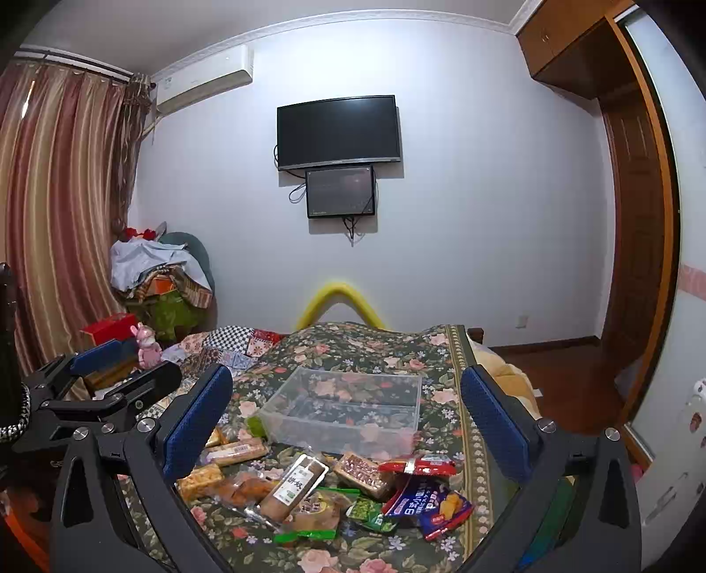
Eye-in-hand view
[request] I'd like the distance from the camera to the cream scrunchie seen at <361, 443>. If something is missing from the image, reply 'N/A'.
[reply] N/A
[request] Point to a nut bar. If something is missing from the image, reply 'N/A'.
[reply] <364, 472>
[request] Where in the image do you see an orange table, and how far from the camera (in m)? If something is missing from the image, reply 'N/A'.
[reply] N/A
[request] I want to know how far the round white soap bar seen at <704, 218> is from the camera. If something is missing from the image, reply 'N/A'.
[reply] N/A
